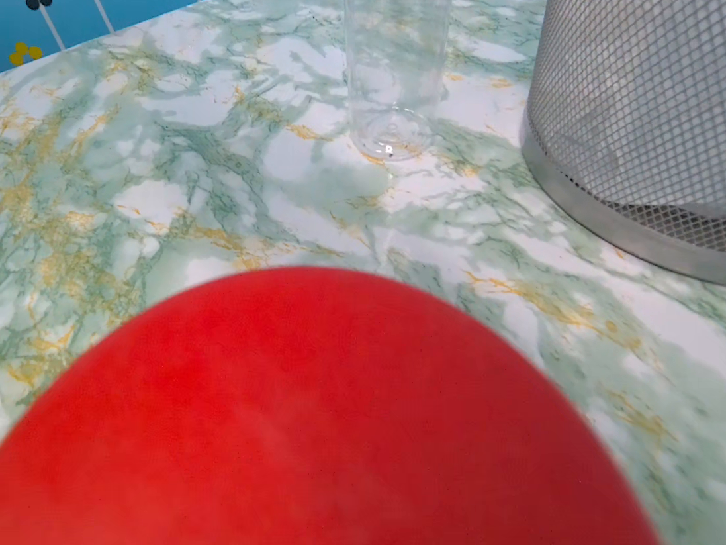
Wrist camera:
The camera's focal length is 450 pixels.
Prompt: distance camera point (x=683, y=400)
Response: about 19.2 cm

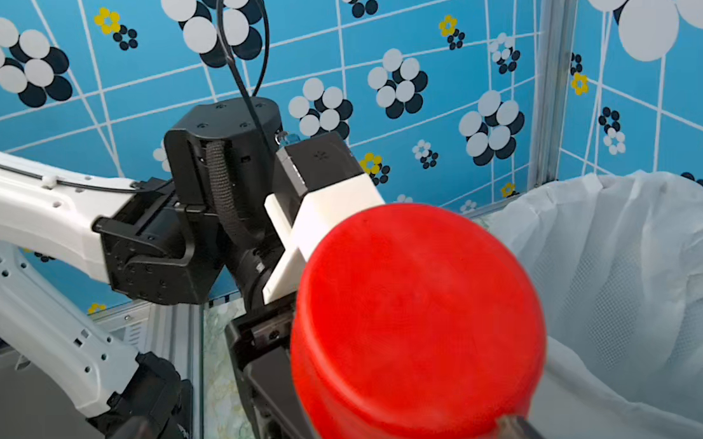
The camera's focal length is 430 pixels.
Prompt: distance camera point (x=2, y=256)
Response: about 37.0 cm

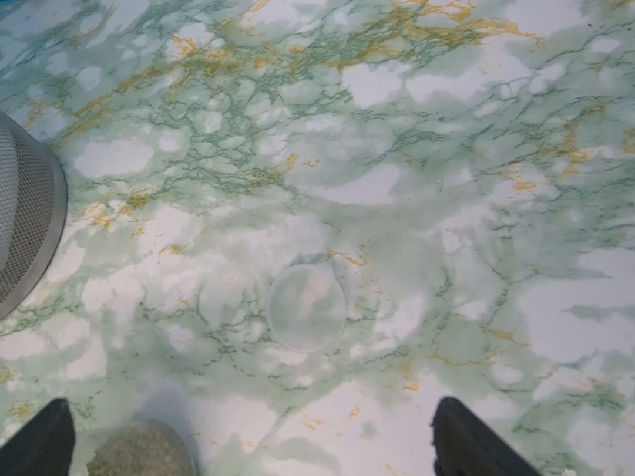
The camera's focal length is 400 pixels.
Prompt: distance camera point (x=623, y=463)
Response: about 25.7 cm

